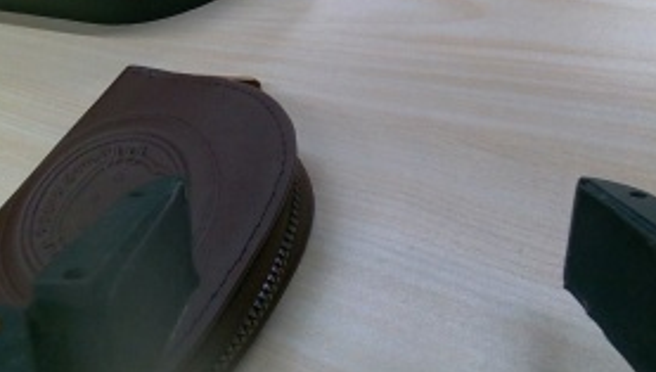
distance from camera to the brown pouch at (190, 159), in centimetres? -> Somewhere near 14.4 centimetres.
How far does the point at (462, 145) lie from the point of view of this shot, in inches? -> Its depth is about 6.2 inches.
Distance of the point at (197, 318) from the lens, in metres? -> Depth: 0.119 metres.
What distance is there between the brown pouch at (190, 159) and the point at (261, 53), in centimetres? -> Roughly 7.1 centimetres in a straight line.
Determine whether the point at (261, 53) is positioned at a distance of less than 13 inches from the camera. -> yes
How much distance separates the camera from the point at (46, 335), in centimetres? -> The point at (46, 335) sits about 6.5 centimetres away.
